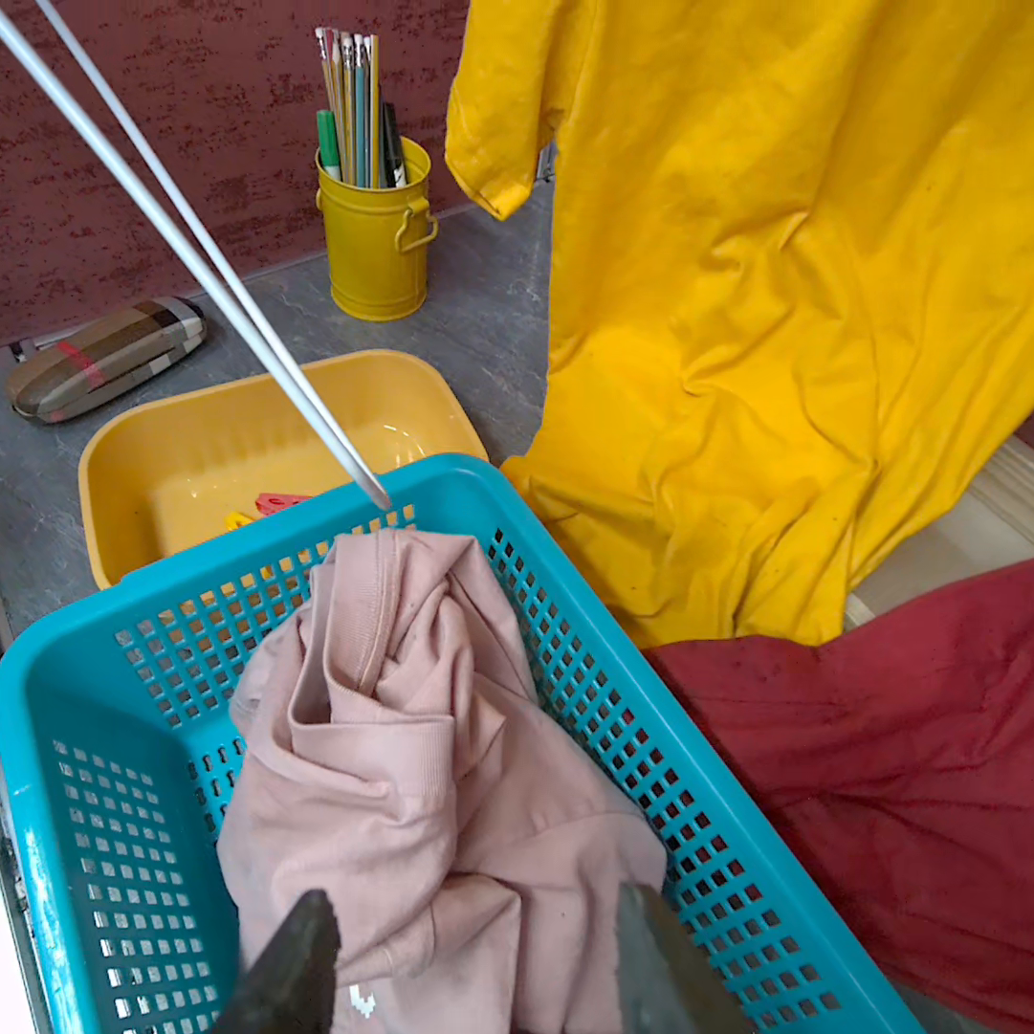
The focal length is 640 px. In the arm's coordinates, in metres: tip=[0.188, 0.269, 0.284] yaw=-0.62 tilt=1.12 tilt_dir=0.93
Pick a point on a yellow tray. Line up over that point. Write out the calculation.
Yellow tray: at (184, 460)
Where the gripper would land: (447, 1026)
Error right in the image: about -0.198 m
Error up in the image: about 0.319 m
Image right, in the arm's axes = (cos(yaw), sin(yaw)) = (cos(-0.62), sin(-0.62)) = (0.814, -0.581)
Image up, in the arm's axes = (-sin(yaw), cos(yaw)) = (0.581, 0.814)
Move = error right * image right + error up * image up = -0.198 * (0.814, -0.581) + 0.319 * (0.581, 0.814) = (0.024, 0.375) m
Goal = tip + move = (0.188, 0.269) + (0.024, 0.375) = (0.212, 0.644) m
Length of the move = sqrt(0.024^2 + 0.375^2) = 0.376 m
Lined up to begin with (within 0.02 m)? 0.376 >= 0.02, so no
